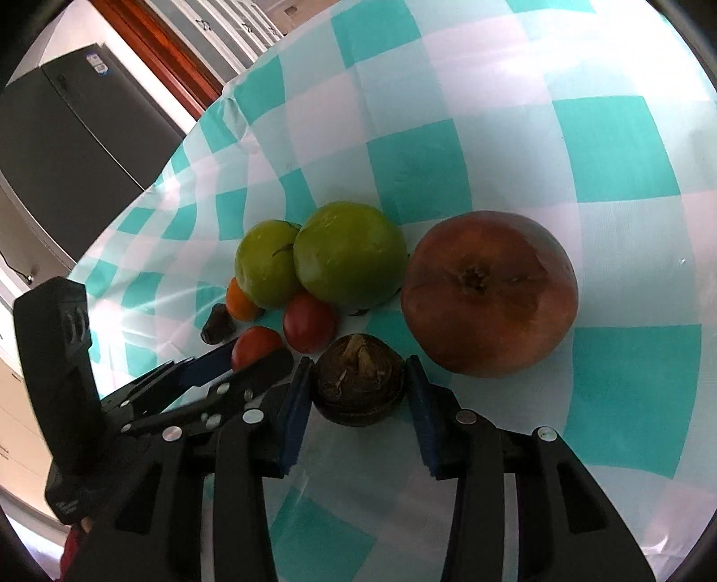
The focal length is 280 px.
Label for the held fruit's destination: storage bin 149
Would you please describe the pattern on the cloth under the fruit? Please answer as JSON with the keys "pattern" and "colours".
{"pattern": "checkered", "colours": ["teal", "white"]}
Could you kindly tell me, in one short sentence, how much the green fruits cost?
I'm sorry, but the photo doesn't show what the green fruits cost.
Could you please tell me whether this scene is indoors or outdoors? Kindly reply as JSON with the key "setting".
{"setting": "indoors"}
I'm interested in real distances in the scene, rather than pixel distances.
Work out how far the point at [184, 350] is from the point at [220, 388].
0.200 meters.
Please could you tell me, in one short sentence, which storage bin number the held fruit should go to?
The held fruit should go to storage bin 149.
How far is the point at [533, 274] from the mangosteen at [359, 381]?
0.072 meters.
